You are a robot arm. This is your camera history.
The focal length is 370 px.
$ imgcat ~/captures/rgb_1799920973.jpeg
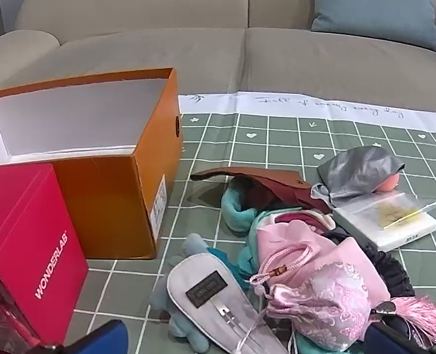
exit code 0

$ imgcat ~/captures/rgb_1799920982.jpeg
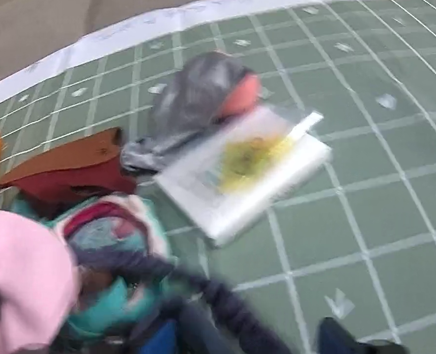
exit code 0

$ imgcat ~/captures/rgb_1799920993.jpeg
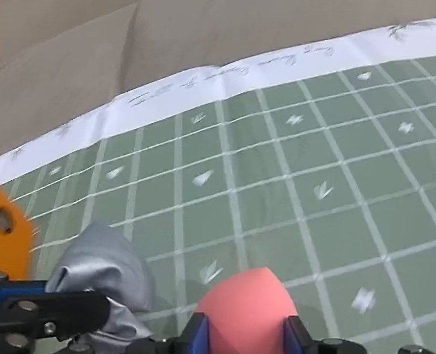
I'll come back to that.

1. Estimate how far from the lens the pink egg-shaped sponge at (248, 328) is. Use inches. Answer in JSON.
{"result_in": 5.4}
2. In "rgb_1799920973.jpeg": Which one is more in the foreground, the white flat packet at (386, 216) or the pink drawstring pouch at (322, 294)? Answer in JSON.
{"result": "pink drawstring pouch"}
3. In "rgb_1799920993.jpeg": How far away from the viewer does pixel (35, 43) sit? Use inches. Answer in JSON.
{"result_in": 39.7}
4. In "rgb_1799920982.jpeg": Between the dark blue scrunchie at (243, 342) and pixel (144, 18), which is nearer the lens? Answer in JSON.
{"result": "dark blue scrunchie at (243, 342)"}
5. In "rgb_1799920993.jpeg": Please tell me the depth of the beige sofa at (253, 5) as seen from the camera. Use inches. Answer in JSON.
{"result_in": 23.2}
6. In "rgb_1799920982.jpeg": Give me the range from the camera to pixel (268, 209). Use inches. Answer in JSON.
{"result_in": 8.8}
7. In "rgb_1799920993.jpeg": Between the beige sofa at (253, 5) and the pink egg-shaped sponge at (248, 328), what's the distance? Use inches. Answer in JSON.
{"result_in": 22.9}
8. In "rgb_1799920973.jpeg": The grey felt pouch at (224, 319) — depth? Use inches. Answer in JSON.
{"result_in": 10.2}
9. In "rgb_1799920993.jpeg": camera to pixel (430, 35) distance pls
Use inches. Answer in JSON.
{"result_in": 15.6}
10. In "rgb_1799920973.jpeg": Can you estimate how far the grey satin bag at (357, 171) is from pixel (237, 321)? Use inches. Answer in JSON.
{"result_in": 8.4}
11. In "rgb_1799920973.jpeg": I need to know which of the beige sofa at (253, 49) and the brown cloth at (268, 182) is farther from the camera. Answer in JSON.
{"result": "beige sofa"}
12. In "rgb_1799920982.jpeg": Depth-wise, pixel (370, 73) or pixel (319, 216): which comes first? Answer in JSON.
{"result": "pixel (319, 216)"}
